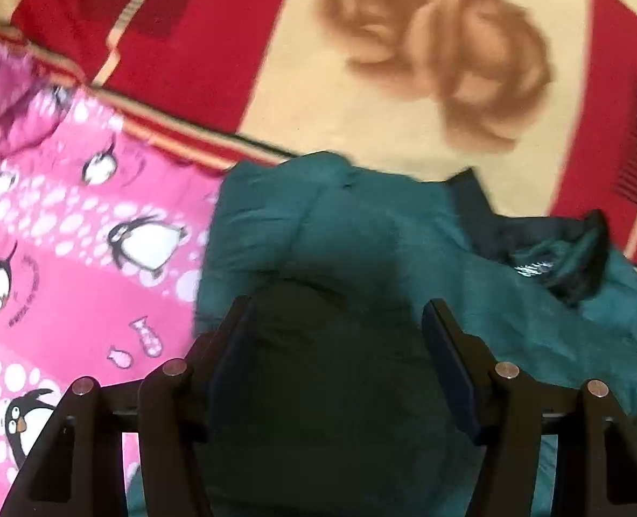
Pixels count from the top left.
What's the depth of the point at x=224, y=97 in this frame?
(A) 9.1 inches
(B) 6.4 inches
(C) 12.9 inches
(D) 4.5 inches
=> A
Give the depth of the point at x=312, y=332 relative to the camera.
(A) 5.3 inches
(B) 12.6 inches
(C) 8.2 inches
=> A
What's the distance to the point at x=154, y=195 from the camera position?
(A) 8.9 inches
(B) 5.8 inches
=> A
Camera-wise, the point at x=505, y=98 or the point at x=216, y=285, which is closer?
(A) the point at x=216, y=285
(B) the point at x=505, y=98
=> A
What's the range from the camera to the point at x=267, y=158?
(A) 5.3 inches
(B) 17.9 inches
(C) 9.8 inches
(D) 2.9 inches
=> C
